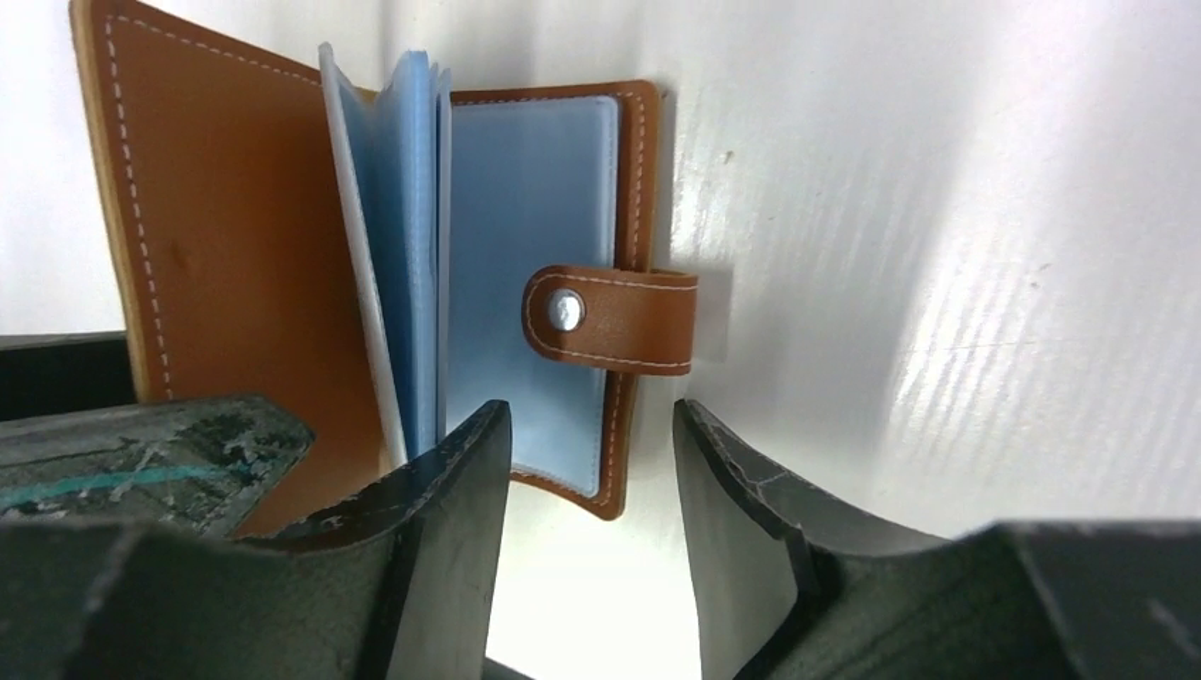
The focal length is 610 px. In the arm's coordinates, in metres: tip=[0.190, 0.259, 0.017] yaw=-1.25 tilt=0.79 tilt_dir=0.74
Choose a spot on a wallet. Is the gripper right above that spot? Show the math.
Wallet: at (381, 244)
Going straight down, the gripper lands at: (590, 411)
Error right in the picture ≈ -0.032 m
Error up in the picture ≈ 0.041 m
Picture right, in the arm's axes = (cos(yaw), sin(yaw)) = (cos(-1.25), sin(-1.25)) = (0.315, -0.949)
Picture up, in the arm's axes = (-sin(yaw), cos(yaw)) = (0.949, 0.315)
Move = error right × picture right + error up × picture up = -0.032 × (0.315, -0.949) + 0.041 × (0.949, 0.315) = (0.029, 0.043) m
New position = tip + move = (0.190, 0.259) + (0.029, 0.043) = (0.219, 0.302) m
Distance to move = √(0.029² + 0.043²) = 0.052 m
Lined up (within 0.02 m)? 0.052 ≥ 0.02, so no
